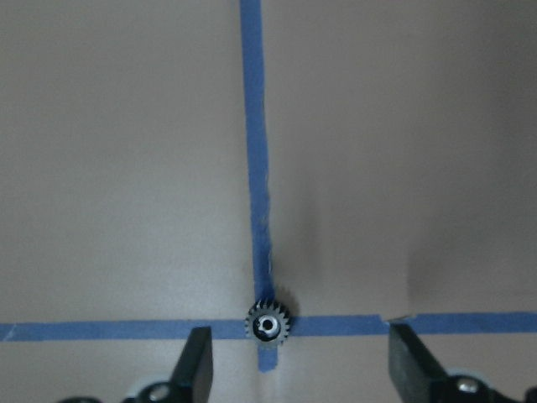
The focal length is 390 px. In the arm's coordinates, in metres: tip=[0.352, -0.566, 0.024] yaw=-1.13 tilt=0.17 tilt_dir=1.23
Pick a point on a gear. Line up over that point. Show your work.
Gear: pixel (267, 323)
Spot straight below the gripper: (302, 320)
Offset right in the image ≈ -0.016 m
Offset up in the image ≈ 0.000 m
Image right, in the arm's axes = (cos(yaw), sin(yaw)) = (cos(-1.13), sin(-1.13)) = (0.427, -0.904)
Image up, in the arm's axes = (-sin(yaw), cos(yaw)) = (0.904, 0.427)
Move = offset right · image right + offset up · image up = -0.016 · (0.427, -0.904) + 0.000 · (0.904, 0.427) = (-0.007, 0.014) m
Goal = tip + move = (0.352, -0.566) + (-0.007, 0.014) = (0.345, -0.552) m
Length of the move = √((-0.007)² + 0.014²) = 0.016 m
Lined up already (within 0.02 m)? 0.016 < 0.02, so yes
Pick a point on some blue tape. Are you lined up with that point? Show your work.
Blue tape: pixel (262, 197)
Spot straight below the gripper: (302, 320)
Offset right in the image ≈ -0.017 m
Offset up in the image ≈ 0.060 m
Image right, in the arm's axes = (cos(yaw), sin(yaw)) = (cos(-1.13), sin(-1.13)) = (0.427, -0.904)
Image up, in the arm's axes = (-sin(yaw), cos(yaw)) = (0.904, 0.427)
Move = offset right · image right + offset up · image up = -0.017 · (0.427, -0.904) + 0.060 · (0.904, 0.427) = (0.047, 0.041) m
Goal = tip + move = (0.352, -0.566) + (0.047, 0.041) = (0.399, -0.525) m
Length of the move = √(0.047² + 0.041²) = 0.062 m
Lined up (within 0.02 m)? 0.062 ≥ 0.02, so no
